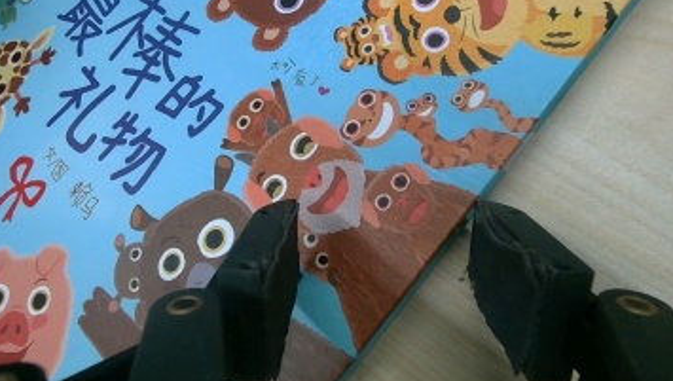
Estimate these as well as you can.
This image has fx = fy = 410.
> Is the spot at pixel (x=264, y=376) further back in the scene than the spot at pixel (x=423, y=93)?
nope
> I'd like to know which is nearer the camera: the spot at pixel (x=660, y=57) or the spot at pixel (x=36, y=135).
spot at pixel (x=660, y=57)
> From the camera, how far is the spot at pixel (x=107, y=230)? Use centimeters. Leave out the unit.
12.7
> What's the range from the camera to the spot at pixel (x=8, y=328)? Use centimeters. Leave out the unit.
12.7
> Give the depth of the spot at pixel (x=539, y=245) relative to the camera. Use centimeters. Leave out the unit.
7.0
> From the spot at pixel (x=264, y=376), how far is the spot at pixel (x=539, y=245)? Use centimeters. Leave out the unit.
5.3
